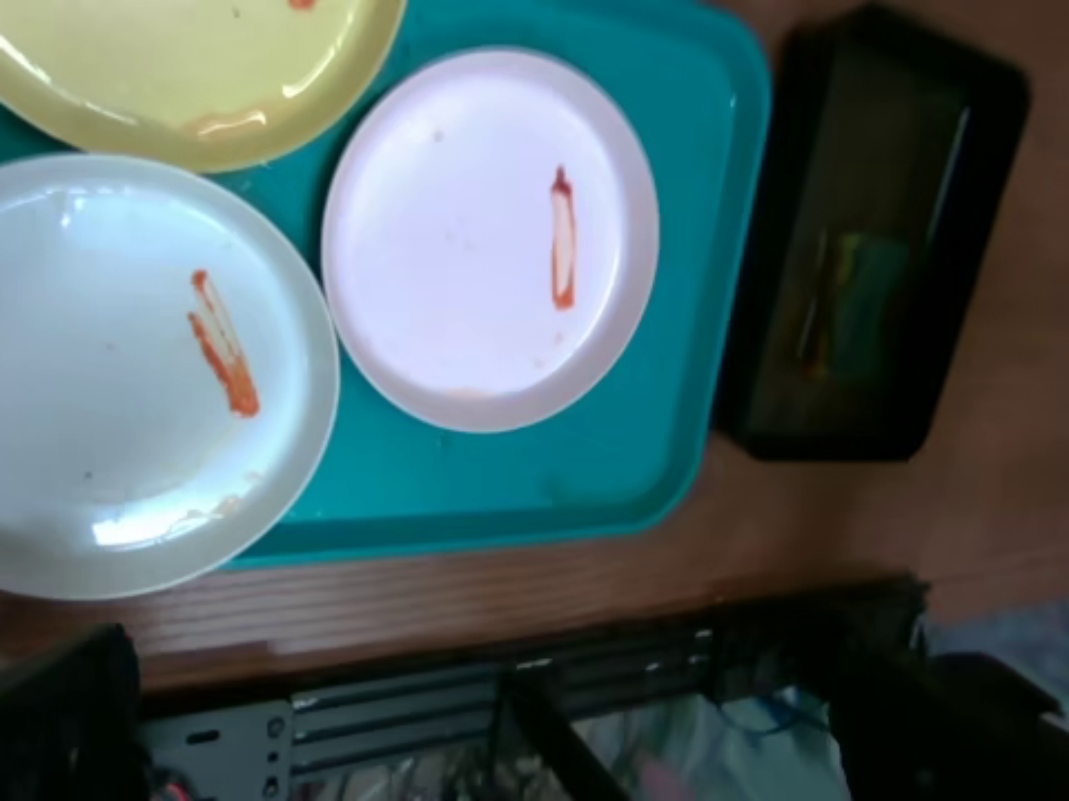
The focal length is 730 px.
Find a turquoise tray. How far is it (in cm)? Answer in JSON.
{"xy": [419, 490], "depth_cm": 39.6}
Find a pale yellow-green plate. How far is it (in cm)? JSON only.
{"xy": [201, 85], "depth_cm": 29.7}
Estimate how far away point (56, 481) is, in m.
0.310
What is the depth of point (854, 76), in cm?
45.2
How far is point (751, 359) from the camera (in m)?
0.443
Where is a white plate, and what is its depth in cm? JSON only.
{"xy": [52, 455], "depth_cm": 30.7}
